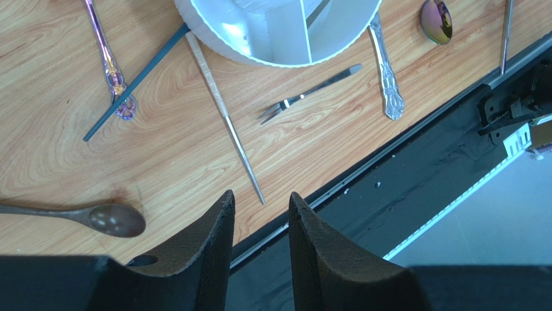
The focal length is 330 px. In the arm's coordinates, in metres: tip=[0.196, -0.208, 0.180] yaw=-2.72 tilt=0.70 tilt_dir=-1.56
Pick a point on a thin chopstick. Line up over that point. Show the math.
Thin chopstick: pixel (150, 68)
Going straight down, the gripper lands at: (203, 135)
Offset right in the picture ≈ -0.045 m
Offset up in the picture ≈ 0.061 m
Picture right, in the arm's axes = (cos(yaw), sin(yaw)) = (cos(-2.72), sin(-2.72)) = (-0.912, -0.409)
Picture up, in the arm's axes = (-sin(yaw), cos(yaw)) = (0.409, -0.912)
Move = offset right × picture right + offset up × picture up = -0.045 × (-0.912, -0.409) + 0.061 × (0.409, -0.912) = (0.066, -0.037) m
Goal = tip + move = (0.196, -0.208) + (0.066, -0.037) = (0.262, -0.245) m
Distance to move = √(0.066² + (-0.037)²) = 0.076 m
Already lined up (within 0.02 m)? 0.076 ≥ 0.02, so no
